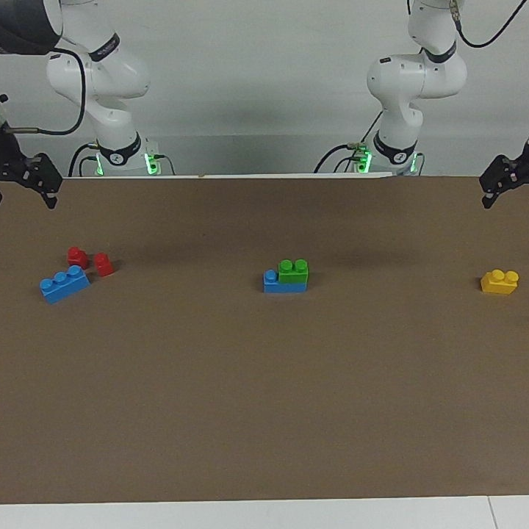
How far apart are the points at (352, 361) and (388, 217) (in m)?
0.42
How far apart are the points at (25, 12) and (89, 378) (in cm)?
64.6
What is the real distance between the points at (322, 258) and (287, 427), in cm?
41.1
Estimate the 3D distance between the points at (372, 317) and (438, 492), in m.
0.35
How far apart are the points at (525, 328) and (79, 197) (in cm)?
112.1
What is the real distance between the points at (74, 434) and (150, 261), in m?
0.41
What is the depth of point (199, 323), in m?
0.98
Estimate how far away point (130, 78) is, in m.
1.09
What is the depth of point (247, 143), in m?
1.95
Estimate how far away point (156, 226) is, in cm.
113.6
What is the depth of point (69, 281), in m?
1.00
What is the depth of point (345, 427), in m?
0.86
